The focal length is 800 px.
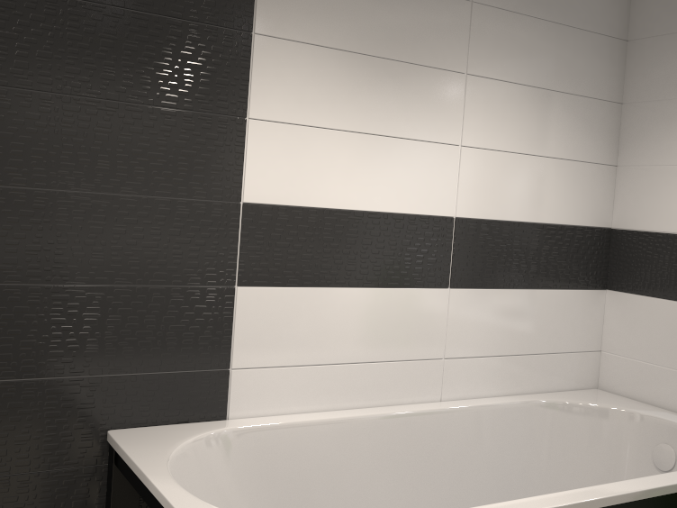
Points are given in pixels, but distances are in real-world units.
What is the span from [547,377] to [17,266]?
7.20 feet

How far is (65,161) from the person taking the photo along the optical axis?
7.80 ft

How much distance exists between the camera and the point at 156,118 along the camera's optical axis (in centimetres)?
250

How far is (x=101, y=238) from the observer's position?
8.04 feet

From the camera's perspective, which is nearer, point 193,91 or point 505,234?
point 193,91

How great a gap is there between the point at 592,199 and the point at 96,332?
2.17 meters

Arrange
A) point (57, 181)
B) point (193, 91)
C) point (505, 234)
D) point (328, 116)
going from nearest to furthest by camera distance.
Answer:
1. point (57, 181)
2. point (193, 91)
3. point (328, 116)
4. point (505, 234)

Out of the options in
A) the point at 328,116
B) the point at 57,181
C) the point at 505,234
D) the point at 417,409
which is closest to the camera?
the point at 57,181

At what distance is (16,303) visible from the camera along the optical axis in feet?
7.71

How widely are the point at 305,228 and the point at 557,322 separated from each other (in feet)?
4.29

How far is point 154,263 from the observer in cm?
254

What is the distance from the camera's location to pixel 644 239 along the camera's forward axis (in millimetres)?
3398

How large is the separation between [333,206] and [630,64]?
1.61 m

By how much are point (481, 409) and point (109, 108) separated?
1789mm

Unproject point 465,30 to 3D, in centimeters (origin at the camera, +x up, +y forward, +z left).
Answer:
(87, 305, -49)

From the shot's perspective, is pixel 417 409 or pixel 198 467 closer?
pixel 198 467

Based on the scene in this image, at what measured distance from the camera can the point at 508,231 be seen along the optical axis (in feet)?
10.7

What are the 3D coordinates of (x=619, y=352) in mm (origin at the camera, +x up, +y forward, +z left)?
(-436, 3497, -1246)

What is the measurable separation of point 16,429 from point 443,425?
4.94ft

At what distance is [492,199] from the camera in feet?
10.5

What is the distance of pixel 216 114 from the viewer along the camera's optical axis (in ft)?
8.53

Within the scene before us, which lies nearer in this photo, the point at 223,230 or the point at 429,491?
the point at 223,230

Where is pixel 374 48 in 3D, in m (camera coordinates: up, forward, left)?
(0.74, 2.86, -0.13)
